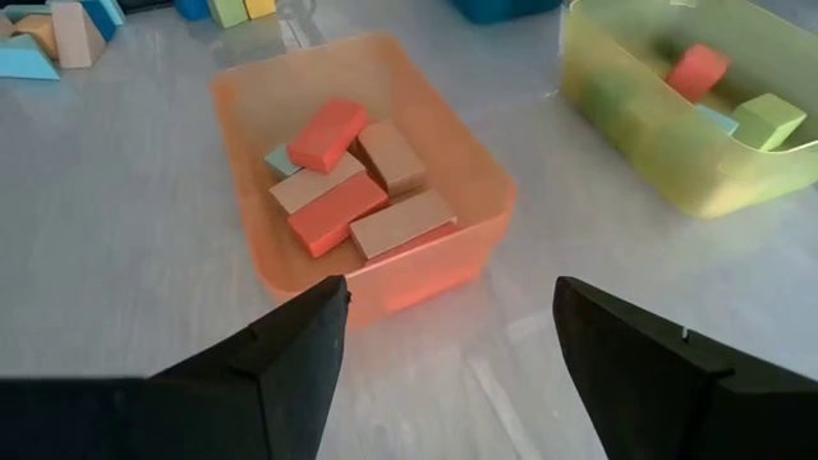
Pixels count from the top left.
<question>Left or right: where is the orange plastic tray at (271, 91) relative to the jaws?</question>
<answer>left</answer>
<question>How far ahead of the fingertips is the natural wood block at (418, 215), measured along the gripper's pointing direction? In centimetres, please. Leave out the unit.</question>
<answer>14.8</answer>
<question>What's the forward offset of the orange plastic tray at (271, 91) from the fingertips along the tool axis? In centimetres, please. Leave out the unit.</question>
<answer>20.5</answer>
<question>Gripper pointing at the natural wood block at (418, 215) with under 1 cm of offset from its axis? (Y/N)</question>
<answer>N</answer>
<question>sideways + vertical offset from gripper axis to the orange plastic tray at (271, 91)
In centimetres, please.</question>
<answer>left 10.6; up 4.4</answer>
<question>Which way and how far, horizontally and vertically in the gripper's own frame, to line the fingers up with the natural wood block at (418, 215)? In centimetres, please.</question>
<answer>left 0.5; down 2.6</answer>
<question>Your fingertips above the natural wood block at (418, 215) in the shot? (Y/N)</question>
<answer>N</answer>
